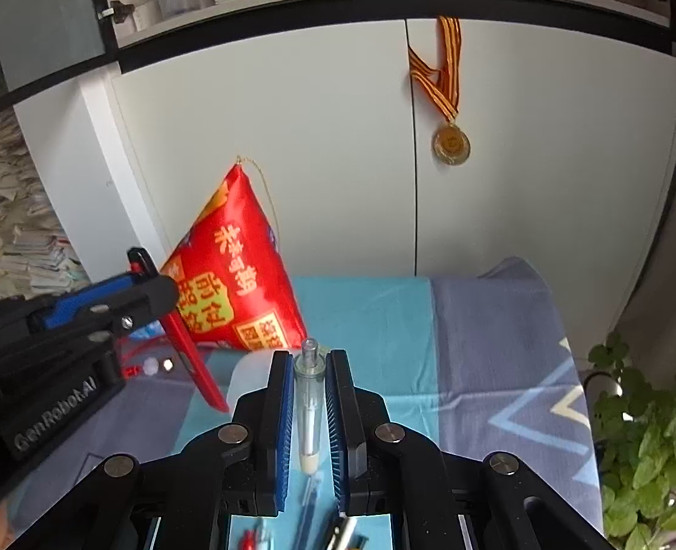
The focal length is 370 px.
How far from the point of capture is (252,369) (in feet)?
0.907

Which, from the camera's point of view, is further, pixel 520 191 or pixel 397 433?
pixel 520 191

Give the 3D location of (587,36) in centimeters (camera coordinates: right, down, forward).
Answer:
(39.2, -35.5, 38.6)

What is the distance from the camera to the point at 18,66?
319mm

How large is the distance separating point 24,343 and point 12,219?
3.966ft

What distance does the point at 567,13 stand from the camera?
38.5 centimetres

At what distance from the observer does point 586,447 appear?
263 millimetres

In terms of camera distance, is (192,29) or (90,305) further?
(192,29)

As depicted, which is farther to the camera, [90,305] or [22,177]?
[22,177]

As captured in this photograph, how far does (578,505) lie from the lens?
0.733ft

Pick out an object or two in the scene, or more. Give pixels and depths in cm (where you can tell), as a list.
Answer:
- clear pen (310, 408)
- red knife (193, 360)
- translucent white container (251, 372): 27.6 cm
- plant (675, 426)

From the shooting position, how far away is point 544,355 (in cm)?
35.0

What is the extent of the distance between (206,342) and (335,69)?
419mm

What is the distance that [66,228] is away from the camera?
0.683 metres

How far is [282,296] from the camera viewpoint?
0.369 meters

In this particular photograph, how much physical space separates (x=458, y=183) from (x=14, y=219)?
1227 millimetres

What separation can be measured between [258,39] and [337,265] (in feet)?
1.443

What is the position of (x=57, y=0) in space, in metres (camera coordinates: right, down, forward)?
(-0.446, -0.449, 0.348)
